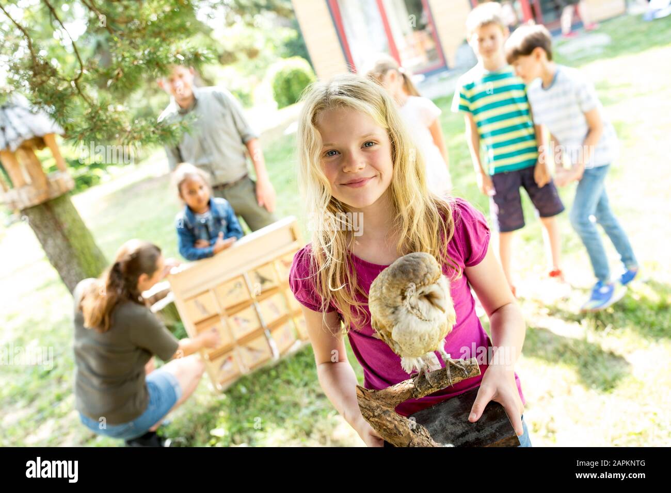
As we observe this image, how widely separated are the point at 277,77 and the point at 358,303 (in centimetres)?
1120

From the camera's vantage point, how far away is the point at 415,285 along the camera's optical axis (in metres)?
1.07

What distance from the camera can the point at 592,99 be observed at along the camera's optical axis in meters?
2.92

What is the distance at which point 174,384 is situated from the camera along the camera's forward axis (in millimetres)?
3395

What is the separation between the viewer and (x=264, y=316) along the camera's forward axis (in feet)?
12.2

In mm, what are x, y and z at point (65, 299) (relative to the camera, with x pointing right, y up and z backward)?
(-4013, -786, -7258)

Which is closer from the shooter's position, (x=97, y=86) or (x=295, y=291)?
(x=295, y=291)

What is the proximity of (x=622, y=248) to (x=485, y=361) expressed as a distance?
7.39 feet

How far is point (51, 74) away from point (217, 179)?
1.96 m

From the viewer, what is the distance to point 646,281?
3.25 metres

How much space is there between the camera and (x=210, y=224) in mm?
3570

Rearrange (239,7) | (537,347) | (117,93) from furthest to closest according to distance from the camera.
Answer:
(239,7) → (537,347) → (117,93)

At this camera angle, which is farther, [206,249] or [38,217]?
[38,217]

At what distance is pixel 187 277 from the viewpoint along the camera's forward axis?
134 inches

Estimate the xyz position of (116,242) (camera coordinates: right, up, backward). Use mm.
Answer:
(-4099, 73, -9164)

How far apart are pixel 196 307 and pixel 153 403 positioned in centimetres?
69

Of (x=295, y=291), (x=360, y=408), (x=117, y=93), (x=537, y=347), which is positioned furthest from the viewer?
(x=537, y=347)

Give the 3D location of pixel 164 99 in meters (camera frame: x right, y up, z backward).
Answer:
(-4.31, 3.71, -12.30)

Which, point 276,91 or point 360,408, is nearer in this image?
point 360,408

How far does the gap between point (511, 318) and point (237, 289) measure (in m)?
2.50

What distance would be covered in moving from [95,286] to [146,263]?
320mm

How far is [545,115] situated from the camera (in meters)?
3.05

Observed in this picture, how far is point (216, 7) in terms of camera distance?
2635 millimetres
